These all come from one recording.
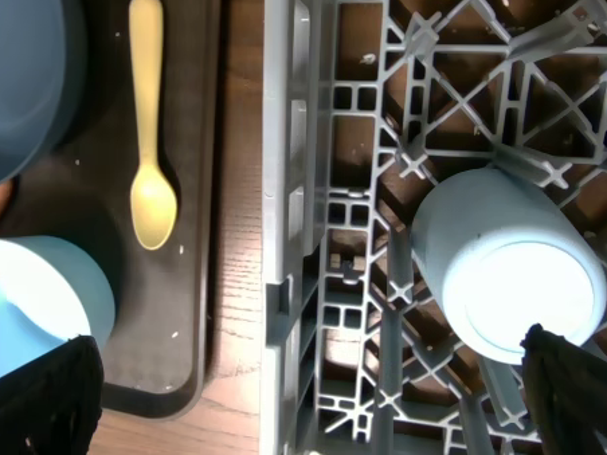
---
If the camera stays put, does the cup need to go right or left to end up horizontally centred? Right.
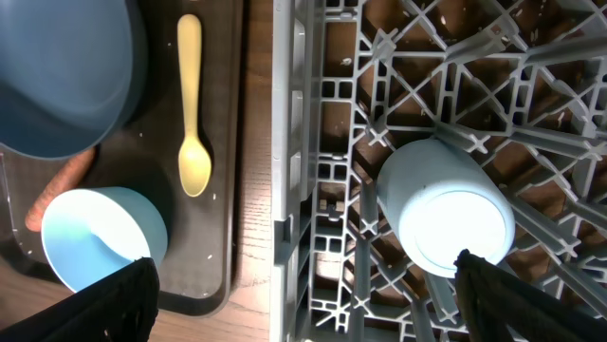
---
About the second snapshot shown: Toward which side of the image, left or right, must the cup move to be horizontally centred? Right.
